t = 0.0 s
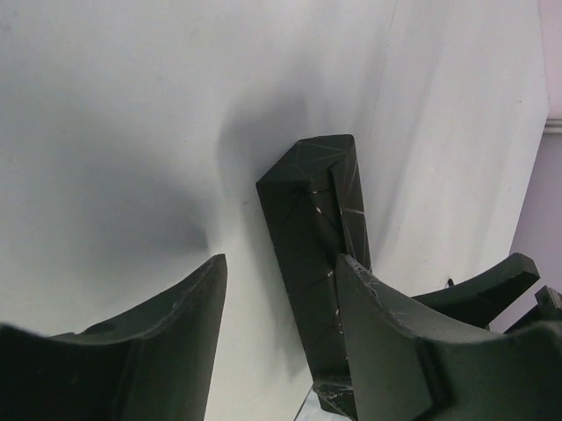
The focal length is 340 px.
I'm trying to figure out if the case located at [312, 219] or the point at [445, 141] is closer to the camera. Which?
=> case located at [312, 219]
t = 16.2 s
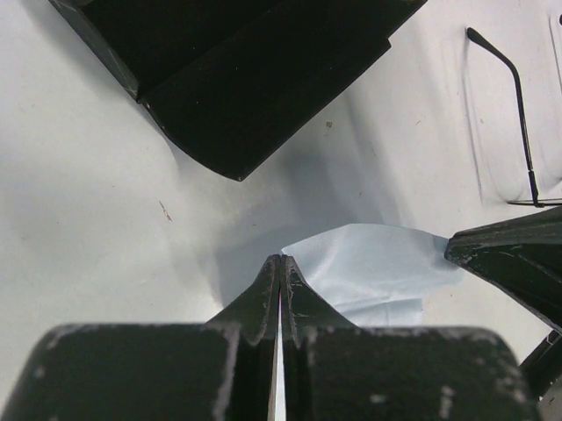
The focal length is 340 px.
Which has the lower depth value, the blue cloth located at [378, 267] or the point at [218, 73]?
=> point at [218, 73]
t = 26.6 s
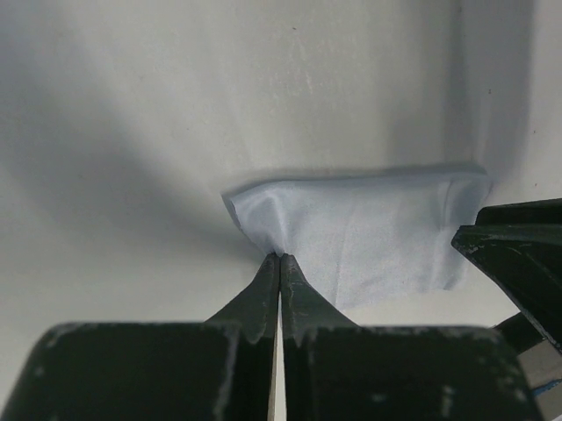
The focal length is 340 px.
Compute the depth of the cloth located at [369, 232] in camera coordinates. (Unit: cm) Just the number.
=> 16.8
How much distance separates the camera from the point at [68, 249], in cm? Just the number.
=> 12.4
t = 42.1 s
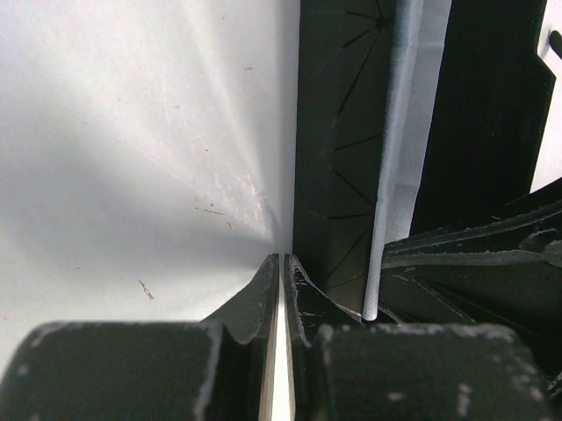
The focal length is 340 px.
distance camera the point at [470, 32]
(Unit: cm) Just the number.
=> 14.1
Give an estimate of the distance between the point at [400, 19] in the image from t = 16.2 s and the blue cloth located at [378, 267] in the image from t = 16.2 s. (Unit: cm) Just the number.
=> 13.9
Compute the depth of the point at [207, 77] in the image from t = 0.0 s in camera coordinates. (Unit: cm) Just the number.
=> 13.3
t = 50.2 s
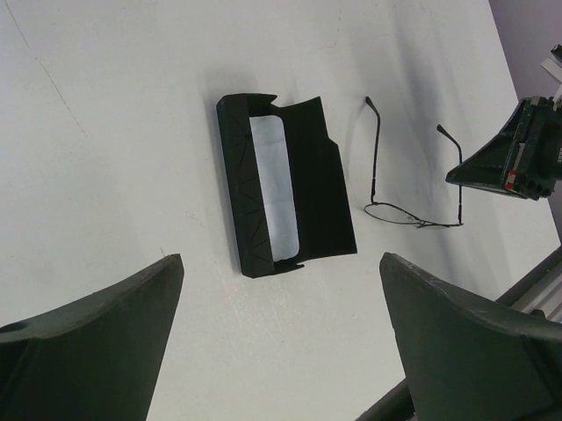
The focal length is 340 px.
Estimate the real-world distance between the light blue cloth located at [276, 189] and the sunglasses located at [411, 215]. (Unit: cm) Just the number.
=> 19.5
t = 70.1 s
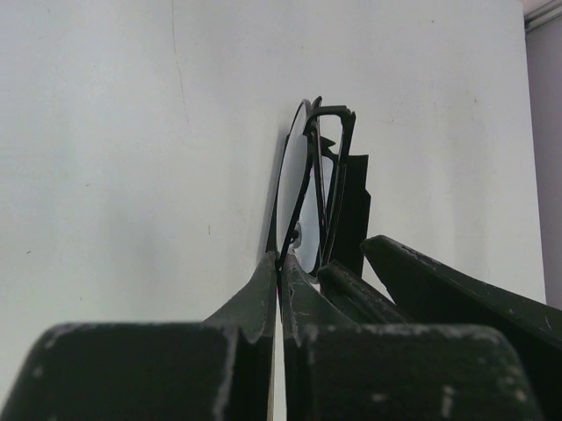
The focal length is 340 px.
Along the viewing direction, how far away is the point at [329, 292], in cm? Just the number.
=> 13.2
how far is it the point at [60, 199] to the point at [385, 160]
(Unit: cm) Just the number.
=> 37.9
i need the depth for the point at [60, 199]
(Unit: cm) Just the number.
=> 29.1
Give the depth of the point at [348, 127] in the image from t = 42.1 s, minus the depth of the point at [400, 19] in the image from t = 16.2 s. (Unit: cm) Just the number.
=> -6.8
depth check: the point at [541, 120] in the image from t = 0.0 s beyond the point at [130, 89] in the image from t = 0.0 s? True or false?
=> true
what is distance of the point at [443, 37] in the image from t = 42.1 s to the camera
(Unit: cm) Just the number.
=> 14.1
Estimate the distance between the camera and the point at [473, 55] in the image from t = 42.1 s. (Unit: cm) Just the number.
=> 14.5
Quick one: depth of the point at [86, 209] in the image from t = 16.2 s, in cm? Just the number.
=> 14.5
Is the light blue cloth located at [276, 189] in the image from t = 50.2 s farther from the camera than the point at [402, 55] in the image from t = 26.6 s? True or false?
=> true
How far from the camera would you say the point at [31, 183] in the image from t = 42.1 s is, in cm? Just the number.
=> 10.3
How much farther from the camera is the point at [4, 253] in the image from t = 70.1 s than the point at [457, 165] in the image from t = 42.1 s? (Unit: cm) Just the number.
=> 11.0
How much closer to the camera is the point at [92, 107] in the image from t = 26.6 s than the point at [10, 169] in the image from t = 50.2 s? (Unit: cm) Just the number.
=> 13.0
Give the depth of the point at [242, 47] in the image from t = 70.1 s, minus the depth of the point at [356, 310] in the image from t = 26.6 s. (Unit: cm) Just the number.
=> 19.5
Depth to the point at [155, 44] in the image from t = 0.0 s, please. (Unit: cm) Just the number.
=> 11.6
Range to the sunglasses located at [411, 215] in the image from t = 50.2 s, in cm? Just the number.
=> 42.7
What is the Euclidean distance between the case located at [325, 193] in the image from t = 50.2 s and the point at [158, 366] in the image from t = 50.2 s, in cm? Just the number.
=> 23.8
